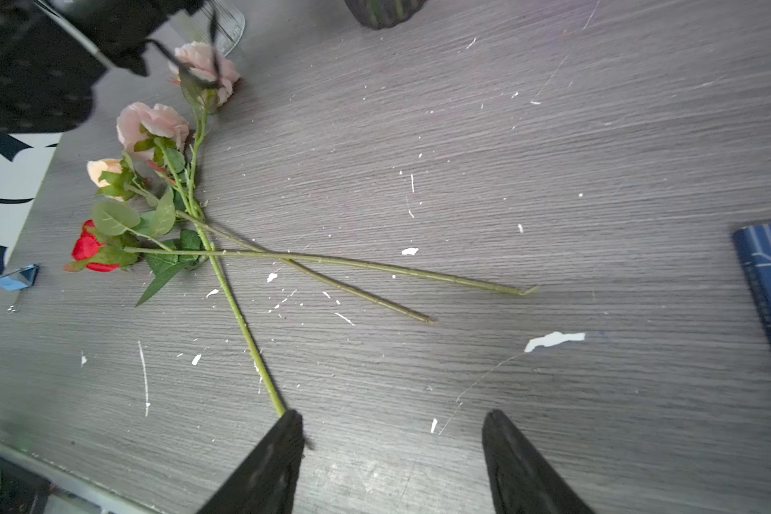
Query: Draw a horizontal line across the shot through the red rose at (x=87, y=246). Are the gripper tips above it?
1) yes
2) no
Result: 2
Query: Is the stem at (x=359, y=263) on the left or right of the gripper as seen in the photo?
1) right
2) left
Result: 2
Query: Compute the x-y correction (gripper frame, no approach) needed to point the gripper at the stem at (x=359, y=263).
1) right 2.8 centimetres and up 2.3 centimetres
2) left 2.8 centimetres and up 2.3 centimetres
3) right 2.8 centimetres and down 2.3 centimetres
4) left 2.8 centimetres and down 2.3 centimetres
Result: 4
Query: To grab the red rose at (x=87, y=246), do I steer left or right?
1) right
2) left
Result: 2
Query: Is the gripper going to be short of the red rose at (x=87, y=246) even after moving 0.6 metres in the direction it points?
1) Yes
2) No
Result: 2
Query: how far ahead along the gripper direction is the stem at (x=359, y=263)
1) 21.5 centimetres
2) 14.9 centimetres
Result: 2
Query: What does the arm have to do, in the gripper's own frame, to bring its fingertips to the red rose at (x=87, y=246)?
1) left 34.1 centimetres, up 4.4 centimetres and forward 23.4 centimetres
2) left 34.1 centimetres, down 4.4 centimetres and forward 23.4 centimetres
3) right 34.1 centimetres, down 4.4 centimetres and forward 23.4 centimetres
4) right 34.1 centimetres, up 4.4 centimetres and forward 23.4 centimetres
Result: 2
